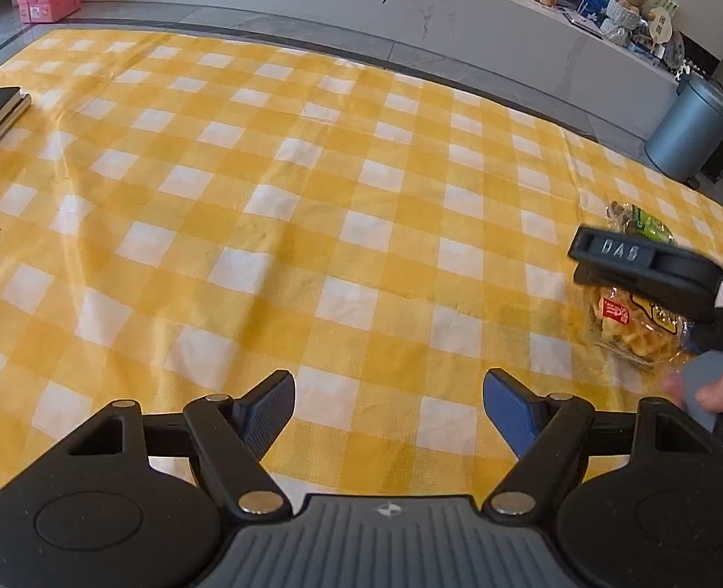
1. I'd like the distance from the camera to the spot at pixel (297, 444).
about 18.6 centimetres
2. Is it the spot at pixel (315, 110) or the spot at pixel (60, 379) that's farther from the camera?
the spot at pixel (315, 110)
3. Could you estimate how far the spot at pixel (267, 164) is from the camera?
about 28.2 centimetres
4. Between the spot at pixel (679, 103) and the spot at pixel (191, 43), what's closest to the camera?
the spot at pixel (191, 43)
